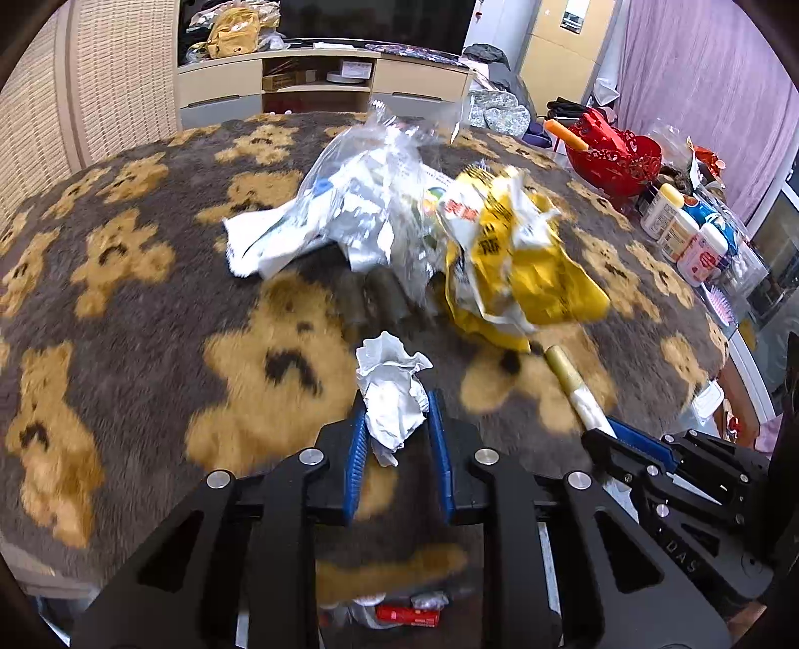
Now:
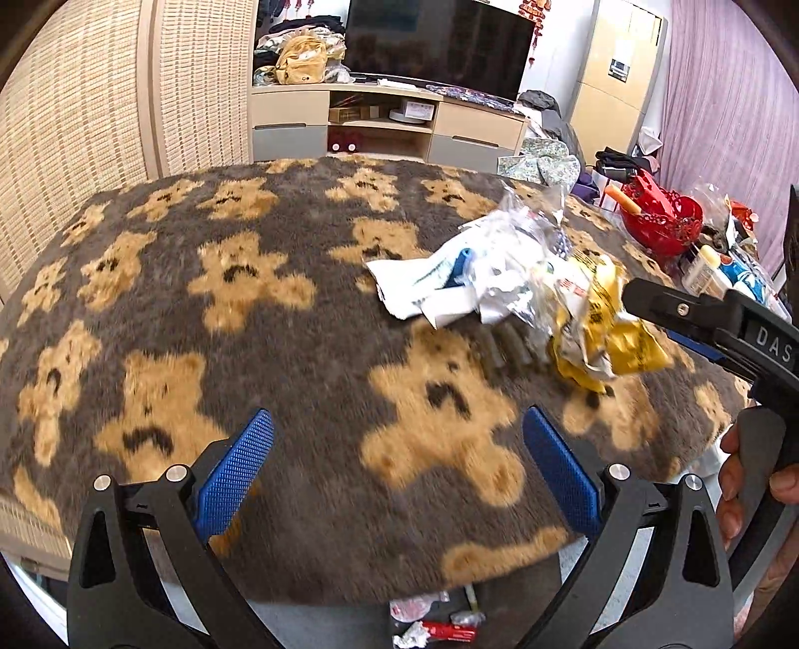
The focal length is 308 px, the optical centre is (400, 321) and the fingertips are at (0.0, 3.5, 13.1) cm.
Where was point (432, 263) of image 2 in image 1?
[290, 205]
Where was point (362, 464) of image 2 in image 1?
[186, 455]
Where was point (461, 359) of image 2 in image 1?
[317, 318]
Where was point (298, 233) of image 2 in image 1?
[174, 201]
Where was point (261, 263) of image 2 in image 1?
[133, 239]
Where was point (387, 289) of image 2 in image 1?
[236, 244]
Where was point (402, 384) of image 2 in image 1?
[239, 355]
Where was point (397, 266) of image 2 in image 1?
[257, 216]
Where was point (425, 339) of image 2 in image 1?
[275, 297]
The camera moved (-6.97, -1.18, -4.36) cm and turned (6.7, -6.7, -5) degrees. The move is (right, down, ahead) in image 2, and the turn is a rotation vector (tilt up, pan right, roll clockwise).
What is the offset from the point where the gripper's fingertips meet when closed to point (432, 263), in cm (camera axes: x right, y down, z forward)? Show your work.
Match in image 1: (290, 205)
Lens distortion: too large to triangulate
Depth ≈ 23.8 cm
Right of the camera = (x − centre x) × depth ÷ focal length = (432 − 400) × 23.8 ÷ 308 = 2.5 cm
Down from the camera = (y − centre y) × depth ÷ focal length = (263 − 321) × 23.8 ÷ 308 = -4.5 cm
From the fingertips = (right, down, depth) − fingertips = (2.5, -4.5, 23.8) − (0.0, 3.5, 13.1) = (2.5, -8.0, 10.7) cm
Between the fingers? no
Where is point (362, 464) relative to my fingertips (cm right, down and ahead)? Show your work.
Match in image 1: (186, 455)
Lens distortion: too large to triangulate
Depth ≈ 15.3 cm
Right of the camera ≈ -2.0 cm
Down from the camera ≈ 7.7 cm
From the fingertips = (right, down, depth) − fingertips = (-2.0, 7.7, 15.3) − (0.0, 3.5, 13.1) = (-2.0, 4.2, 2.2) cm
Between the fingers? no
